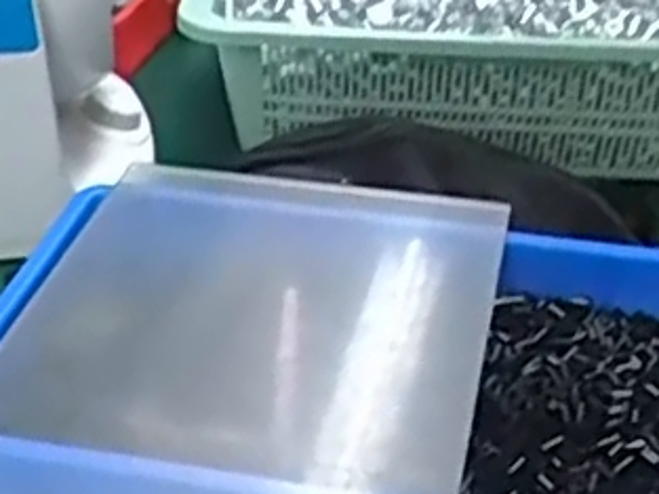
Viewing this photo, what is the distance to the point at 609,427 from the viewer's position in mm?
566

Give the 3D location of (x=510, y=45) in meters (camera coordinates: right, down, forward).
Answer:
(0.116, -0.129, 0.809)

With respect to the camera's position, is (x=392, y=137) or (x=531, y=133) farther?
(x=531, y=133)

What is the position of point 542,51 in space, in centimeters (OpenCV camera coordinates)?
(13.7, -12.5, 81.3)

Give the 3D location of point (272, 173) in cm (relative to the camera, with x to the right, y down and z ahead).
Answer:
(-3.4, -4.4, 73.9)

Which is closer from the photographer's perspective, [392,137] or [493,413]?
[493,413]

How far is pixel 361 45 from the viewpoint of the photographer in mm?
821

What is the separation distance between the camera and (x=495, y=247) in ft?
2.180

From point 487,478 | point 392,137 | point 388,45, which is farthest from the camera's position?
point 388,45

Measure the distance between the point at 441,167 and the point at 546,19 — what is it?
155 mm

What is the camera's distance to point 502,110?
83.9 cm

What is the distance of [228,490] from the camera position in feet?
1.625

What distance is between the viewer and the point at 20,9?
0.697 meters

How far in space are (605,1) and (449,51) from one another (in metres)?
0.121

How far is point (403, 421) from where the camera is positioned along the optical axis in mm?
591

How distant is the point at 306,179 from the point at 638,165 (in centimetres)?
26.1

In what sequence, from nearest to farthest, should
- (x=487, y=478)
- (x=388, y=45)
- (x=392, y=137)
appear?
(x=487, y=478)
(x=392, y=137)
(x=388, y=45)

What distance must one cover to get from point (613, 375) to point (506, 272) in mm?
105

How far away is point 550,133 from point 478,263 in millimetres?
221

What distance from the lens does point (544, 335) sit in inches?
25.28

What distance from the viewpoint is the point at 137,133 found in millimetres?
861

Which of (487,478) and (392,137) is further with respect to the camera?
(392,137)

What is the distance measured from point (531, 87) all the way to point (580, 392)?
29.8cm
